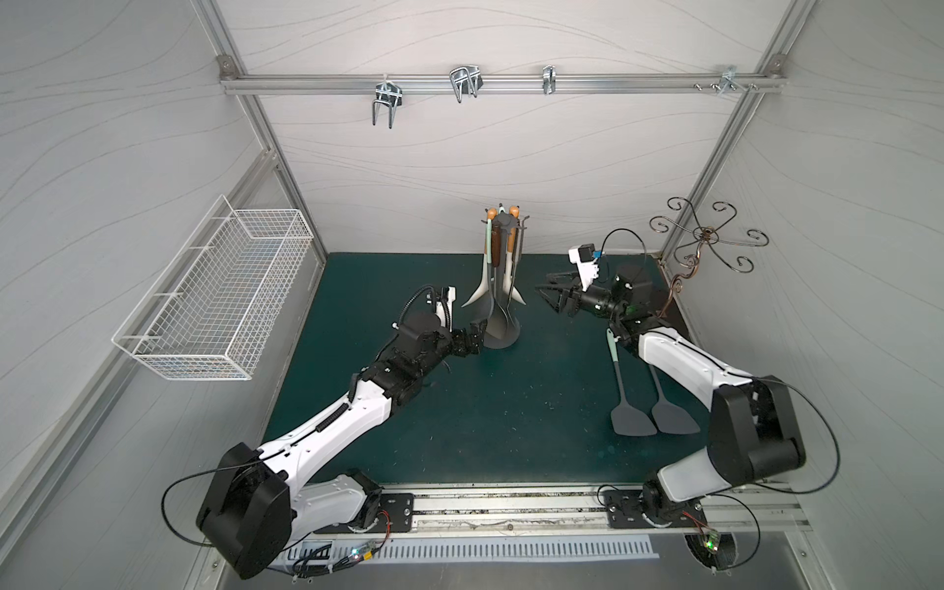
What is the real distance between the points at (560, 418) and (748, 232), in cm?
61.7
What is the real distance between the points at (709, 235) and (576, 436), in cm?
56.5
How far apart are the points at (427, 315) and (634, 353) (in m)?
0.38
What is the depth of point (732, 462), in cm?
45.7
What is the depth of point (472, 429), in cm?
86.3
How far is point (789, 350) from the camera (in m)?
0.78
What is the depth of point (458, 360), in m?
0.72
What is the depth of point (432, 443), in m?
0.85
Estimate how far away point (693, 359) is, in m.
0.55
